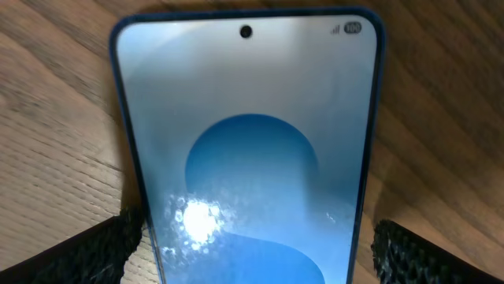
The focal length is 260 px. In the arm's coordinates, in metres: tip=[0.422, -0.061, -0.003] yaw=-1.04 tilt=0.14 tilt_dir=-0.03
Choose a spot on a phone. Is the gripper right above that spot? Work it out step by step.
Phone: pixel (248, 142)
Going straight down, the gripper lands at: (251, 233)
Error right in the image: about -0.002 m
Error up in the image: about 0.037 m
Image right, in the arm's axes = (cos(yaw), sin(yaw)) = (cos(-1.04), sin(-1.04)) = (0.506, -0.862)
Image up, in the arm's axes = (-sin(yaw), cos(yaw)) = (0.862, 0.506)
Move = error right * image right + error up * image up = -0.002 * (0.506, -0.862) + 0.037 * (0.862, 0.506) = (0.031, 0.020) m
Goal = tip + move = (0.422, -0.061) + (0.031, 0.020) = (0.453, -0.041) m
Distance to move = sqrt(0.031^2 + 0.020^2) = 0.037 m
Lined up (within 0.02 m)? 0.037 >= 0.02, so no
